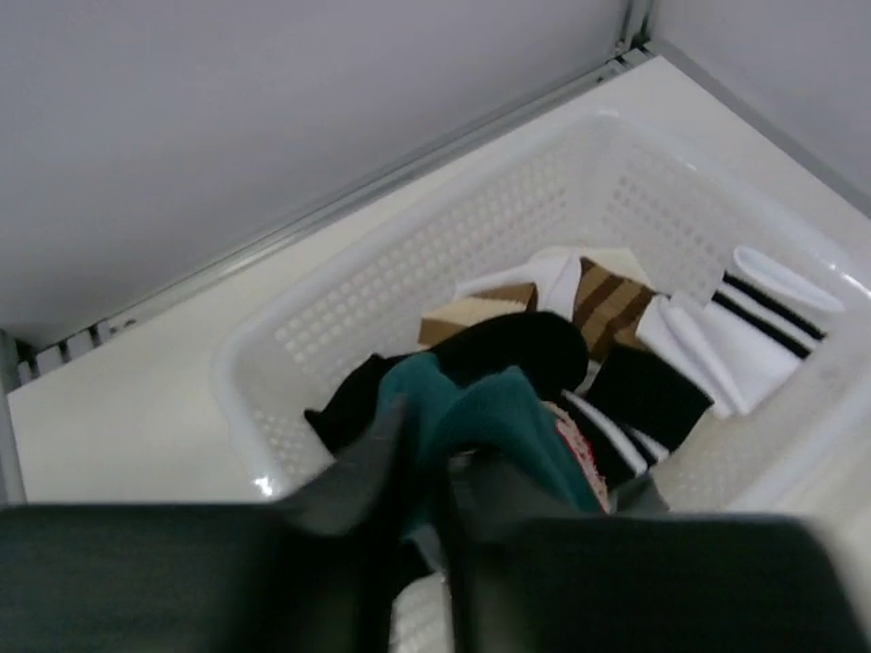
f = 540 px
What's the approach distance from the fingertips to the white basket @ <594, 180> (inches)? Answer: 11.0 inches.
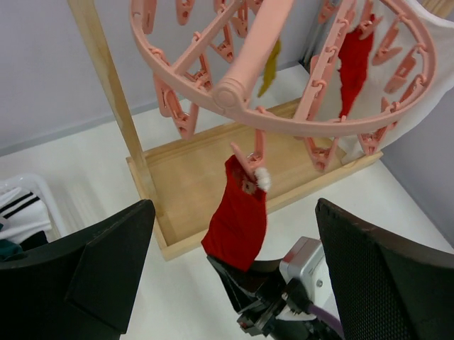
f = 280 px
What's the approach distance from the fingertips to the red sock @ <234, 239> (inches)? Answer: 2.4 inches.
